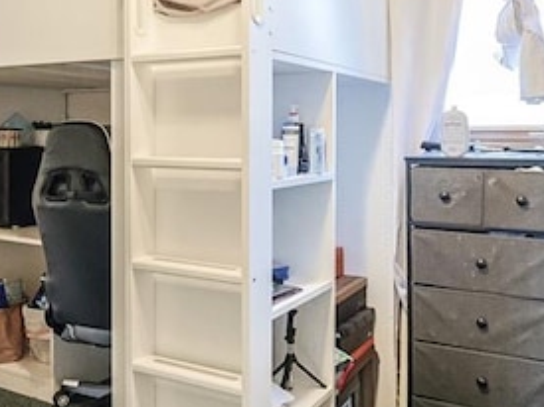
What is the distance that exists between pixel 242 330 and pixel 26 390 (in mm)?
1882

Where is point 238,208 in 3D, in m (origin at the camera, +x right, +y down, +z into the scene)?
(-0.10, 0.01, 1.81)

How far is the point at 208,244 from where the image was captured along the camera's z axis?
6.14 ft

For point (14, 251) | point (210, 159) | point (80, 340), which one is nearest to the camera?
point (210, 159)

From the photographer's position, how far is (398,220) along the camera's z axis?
8.10 feet

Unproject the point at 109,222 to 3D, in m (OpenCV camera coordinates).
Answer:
(-0.61, 0.06, 2.31)

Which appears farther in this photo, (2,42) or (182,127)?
(2,42)

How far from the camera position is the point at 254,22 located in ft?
5.26

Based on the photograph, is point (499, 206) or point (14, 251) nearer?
point (499, 206)

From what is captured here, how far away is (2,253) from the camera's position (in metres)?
3.42

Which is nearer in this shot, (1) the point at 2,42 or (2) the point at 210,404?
(2) the point at 210,404

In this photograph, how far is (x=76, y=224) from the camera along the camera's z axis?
236cm

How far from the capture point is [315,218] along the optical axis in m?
2.13

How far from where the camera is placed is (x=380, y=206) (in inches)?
102

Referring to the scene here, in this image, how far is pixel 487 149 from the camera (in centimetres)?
241

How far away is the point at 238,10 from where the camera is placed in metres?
1.66

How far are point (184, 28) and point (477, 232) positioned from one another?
1.26 m

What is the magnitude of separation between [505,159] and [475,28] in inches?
27.2

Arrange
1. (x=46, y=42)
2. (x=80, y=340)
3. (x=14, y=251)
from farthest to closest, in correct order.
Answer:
1. (x=14, y=251)
2. (x=80, y=340)
3. (x=46, y=42)

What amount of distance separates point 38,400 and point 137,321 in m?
1.47

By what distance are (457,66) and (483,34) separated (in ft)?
0.55

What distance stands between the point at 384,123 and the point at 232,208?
1.02 meters

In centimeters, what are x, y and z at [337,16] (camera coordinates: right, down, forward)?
(23, -66, 205)
